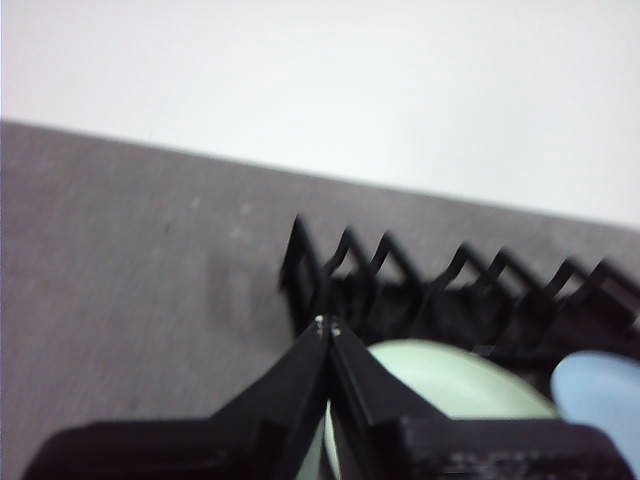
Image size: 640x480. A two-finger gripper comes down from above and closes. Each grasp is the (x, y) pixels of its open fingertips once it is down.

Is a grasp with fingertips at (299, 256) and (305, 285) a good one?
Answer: No

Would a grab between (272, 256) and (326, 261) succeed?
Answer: Yes

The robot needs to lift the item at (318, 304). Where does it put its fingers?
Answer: [[273, 271], [329, 271]]

